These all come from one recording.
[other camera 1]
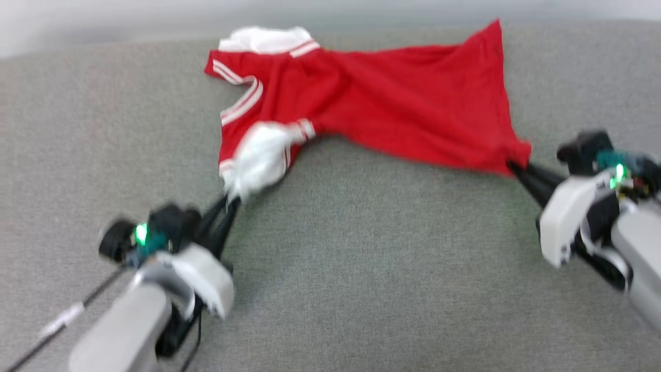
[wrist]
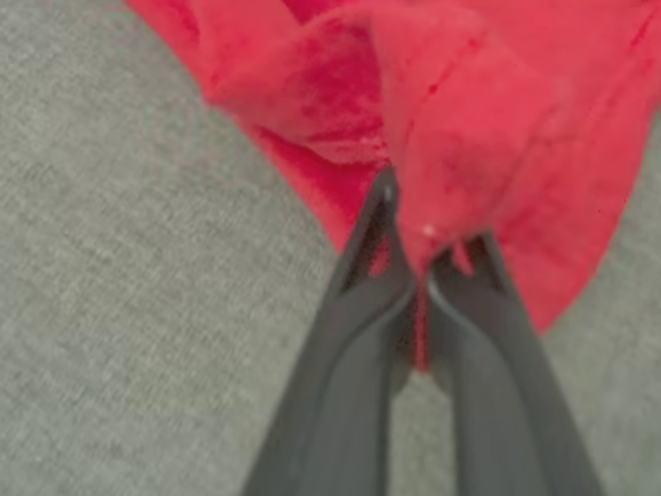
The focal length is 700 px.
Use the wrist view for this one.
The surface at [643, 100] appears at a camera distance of 176 mm.
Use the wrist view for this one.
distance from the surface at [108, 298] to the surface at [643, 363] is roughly 121 mm
